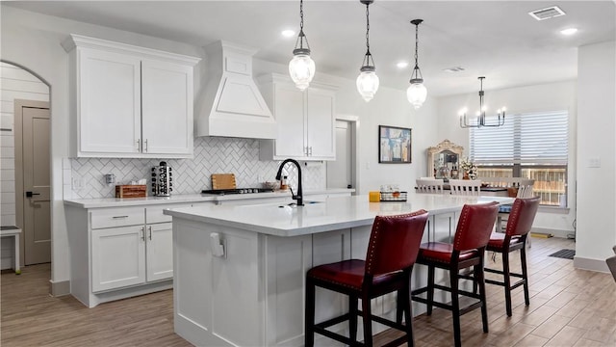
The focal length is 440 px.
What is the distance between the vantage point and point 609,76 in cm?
498

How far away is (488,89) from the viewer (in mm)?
7961

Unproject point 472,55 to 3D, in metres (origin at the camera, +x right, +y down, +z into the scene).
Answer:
(2.09, -1.50, 5.55)

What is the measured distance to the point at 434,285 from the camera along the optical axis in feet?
11.0

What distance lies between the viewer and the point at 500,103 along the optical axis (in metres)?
8.02

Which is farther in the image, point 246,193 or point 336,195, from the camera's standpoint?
point 336,195

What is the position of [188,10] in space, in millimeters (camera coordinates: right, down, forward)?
(-1083, -1475, 3939)

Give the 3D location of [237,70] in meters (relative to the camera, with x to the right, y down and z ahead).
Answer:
(-0.82, -1.19, 5.07)

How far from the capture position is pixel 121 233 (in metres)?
3.98

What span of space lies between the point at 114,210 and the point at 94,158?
0.76 meters

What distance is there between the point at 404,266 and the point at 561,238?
6.01 m

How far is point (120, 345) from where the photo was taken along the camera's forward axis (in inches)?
118

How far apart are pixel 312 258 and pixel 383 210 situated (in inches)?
26.0

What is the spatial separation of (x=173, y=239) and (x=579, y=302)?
3514 millimetres

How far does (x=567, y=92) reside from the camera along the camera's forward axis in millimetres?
7273

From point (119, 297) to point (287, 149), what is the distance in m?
2.64

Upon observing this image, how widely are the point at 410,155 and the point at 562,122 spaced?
2567 mm

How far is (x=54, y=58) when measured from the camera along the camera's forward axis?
412 centimetres

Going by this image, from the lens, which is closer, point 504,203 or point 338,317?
point 338,317

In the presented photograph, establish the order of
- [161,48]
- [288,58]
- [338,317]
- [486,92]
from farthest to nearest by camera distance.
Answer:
[486,92] → [288,58] → [161,48] → [338,317]

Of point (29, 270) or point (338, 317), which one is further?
point (29, 270)

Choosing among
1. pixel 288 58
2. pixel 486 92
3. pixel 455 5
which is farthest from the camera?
pixel 486 92

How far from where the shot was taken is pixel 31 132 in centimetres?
557
